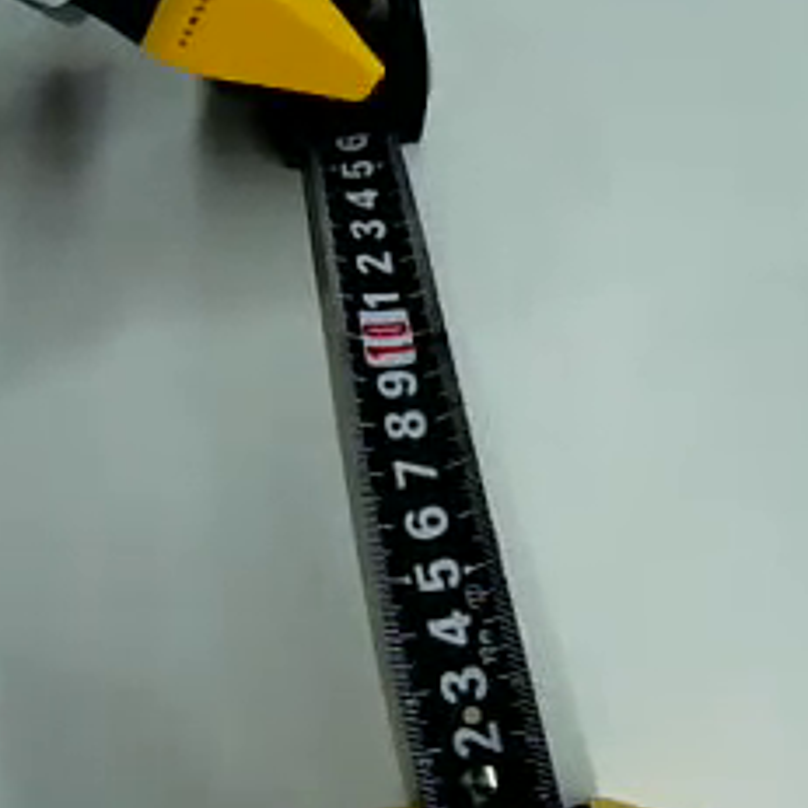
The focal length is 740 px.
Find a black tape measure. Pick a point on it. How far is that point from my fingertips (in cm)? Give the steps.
Where the fingertips would meet: pixel (530, 773), depth: about 12.5 cm
Black tape measure: pixel (470, 722), depth: about 11.2 cm
Forward = object depth - fingertip depth = 11.2 - 12.5 = -1.3 cm
Right of the fingertips: about -1.0 cm
Down from the fingertips: about -1.6 cm
Distance = sqrt(forward^2 + right^2 + down^2) = sqrt((-1.3)^2 + (-1.0)^2 + (-1.6)^2) = 2.3 cm
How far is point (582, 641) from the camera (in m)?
0.139
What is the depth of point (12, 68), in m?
0.207
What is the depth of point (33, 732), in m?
0.130
